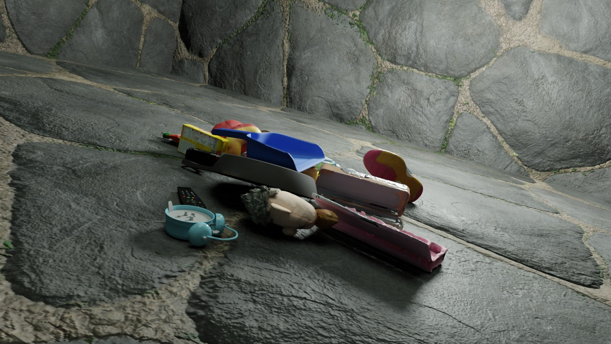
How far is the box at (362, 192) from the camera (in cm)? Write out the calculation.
Opposite edges: (316, 181), (405, 207)
True size ~ 21.2 cm
Apparent size = sqrt((405 - 316)**2 + (207 - 181)**2) = 93 px
Focal length ~ 440 px
Distance = focal length * true size / apparent size = 440 * 21.2 / 93 = 100.3 cm
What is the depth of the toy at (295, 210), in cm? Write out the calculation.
Opposite edges: (241, 195), (328, 227)
True size ~ 16.5 cm
Apparent size = sqrt((328 - 241)**2 + (227 - 195)**2) = 93 px
Distance = focal length * true size / apparent size = 440 * 16.5 / 93 = 78.1 cm
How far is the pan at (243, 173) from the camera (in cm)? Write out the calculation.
Opposite edges: (186, 153), (316, 188)
True size ~ 29.1 cm
Apparent size = sqrt((316 - 186)**2 + (188 - 153)**2) = 135 px
Distance = focal length * true size / apparent size = 440 * 29.1 / 135 = 94.8 cm
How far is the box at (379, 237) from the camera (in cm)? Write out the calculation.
Opposite edges: (312, 196), (445, 254)
True size ~ 27.0 cm
Apparent size = sqrt((445 - 312)**2 + (254 - 196)**2) = 145 px
Distance = focal length * true size / apparent size = 440 * 27.0 / 145 = 81.9 cm
